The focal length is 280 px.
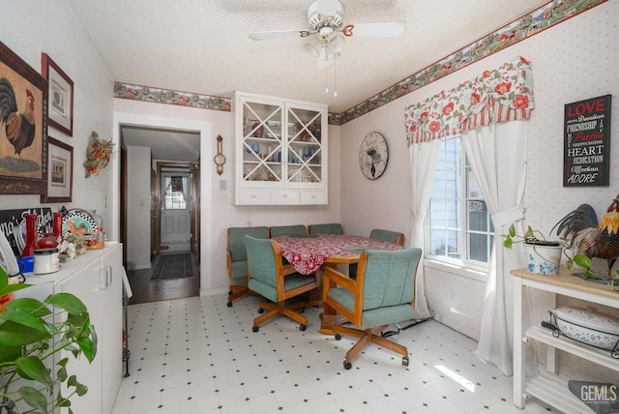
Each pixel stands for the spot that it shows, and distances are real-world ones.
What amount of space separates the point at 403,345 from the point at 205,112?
3.53 meters

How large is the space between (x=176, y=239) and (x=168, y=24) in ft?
22.0

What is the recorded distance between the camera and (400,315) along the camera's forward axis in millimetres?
2104

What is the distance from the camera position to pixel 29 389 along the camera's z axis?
0.60 m

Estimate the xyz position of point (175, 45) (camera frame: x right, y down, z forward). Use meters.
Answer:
(-1.17, -1.41, 2.42)

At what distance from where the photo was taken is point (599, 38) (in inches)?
65.9

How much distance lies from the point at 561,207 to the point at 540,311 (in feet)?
2.46

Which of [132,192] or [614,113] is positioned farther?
[132,192]

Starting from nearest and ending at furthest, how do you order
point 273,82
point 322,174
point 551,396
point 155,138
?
point 551,396
point 273,82
point 322,174
point 155,138

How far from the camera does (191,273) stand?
4.88 meters

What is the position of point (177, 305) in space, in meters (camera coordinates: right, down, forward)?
(-1.62, 1.20, 3.38)

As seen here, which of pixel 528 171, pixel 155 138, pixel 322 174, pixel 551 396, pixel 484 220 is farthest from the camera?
pixel 155 138

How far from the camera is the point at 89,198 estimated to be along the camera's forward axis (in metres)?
2.35

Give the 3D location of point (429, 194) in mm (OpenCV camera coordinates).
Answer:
(1236, -124, 2834)

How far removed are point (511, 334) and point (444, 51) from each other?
2.45 metres

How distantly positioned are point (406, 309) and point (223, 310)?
2.07 m

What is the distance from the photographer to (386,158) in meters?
3.41

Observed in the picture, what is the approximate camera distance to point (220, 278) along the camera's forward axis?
148 inches

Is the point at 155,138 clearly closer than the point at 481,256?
No

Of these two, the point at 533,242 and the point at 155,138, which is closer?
the point at 533,242

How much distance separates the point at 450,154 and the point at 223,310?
3.00 m

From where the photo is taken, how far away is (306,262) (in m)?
2.43

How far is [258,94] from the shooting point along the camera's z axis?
3535 millimetres
